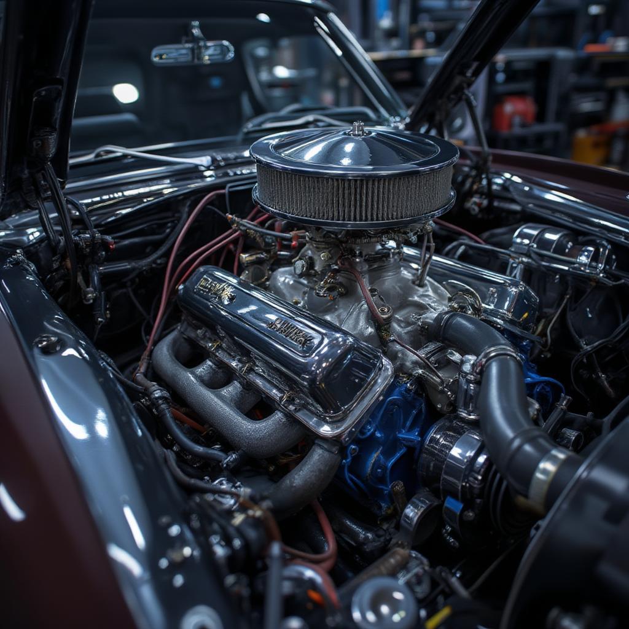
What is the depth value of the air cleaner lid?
Around 146 centimeters
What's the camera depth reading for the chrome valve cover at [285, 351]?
Around 142 centimeters
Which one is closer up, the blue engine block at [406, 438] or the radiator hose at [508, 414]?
The radiator hose
